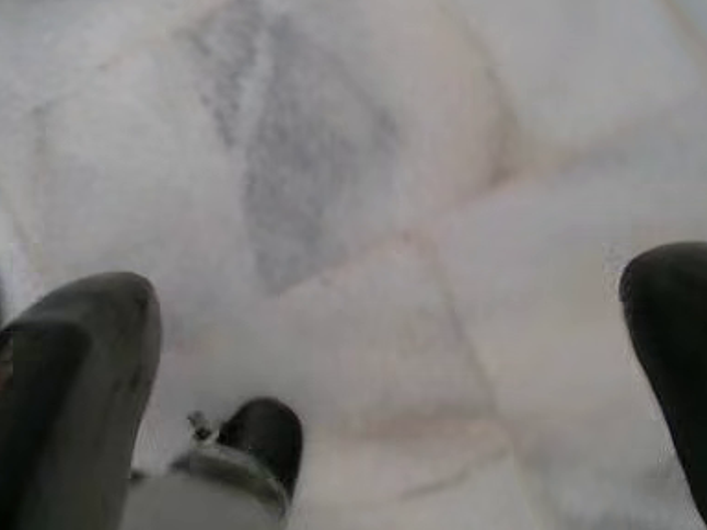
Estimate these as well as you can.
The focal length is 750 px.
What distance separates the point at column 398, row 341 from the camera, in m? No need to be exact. 0.64
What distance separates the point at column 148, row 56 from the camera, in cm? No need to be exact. 64
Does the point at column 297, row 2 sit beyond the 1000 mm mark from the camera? no
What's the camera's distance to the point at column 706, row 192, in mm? 640
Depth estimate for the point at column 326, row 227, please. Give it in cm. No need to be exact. 64
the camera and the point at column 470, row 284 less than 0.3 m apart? no
